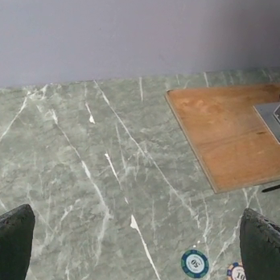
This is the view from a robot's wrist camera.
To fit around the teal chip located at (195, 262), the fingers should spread 4 centimetres.
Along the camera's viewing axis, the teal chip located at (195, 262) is 48 centimetres out.
